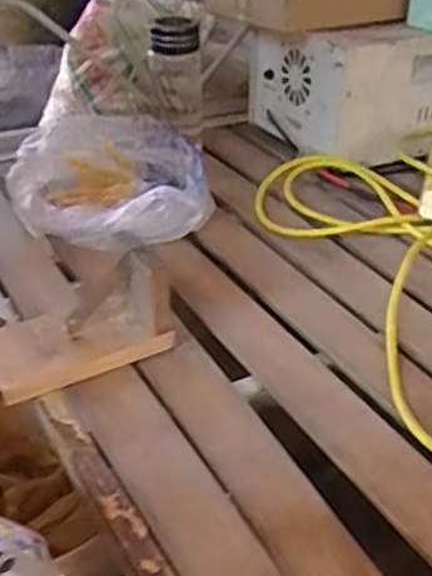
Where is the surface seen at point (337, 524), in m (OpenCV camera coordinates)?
(0.088, 0.170, 0.523)

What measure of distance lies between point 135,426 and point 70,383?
82 mm

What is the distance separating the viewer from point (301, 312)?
28.64 inches

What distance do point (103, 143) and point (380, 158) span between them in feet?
1.229

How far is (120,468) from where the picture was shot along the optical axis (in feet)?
1.818

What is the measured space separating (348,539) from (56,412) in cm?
25.1

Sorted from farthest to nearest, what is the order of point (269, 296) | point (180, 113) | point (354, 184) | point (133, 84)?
point (133, 84), point (180, 113), point (354, 184), point (269, 296)

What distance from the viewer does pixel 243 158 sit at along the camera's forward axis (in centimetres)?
110.8

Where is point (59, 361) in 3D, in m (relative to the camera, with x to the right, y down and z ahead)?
(-0.135, 0.064, 0.647)

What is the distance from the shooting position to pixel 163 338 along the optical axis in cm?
66.3

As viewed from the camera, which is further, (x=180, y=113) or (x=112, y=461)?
(x=180, y=113)

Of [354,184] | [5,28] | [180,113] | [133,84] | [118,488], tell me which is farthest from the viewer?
[5,28]

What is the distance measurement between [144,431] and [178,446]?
0.107ft

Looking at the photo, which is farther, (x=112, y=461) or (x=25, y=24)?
(x=25, y=24)

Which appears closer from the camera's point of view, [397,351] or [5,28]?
[397,351]

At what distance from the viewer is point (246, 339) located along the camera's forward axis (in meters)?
0.688

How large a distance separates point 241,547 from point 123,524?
83mm

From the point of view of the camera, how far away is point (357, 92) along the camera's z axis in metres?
0.948

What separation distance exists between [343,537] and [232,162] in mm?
688

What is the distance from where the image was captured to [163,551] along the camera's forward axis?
48.9 centimetres

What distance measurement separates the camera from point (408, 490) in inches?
21.14

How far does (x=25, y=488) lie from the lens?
0.731m

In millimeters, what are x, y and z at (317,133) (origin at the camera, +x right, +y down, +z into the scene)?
(136, -206, 1006)
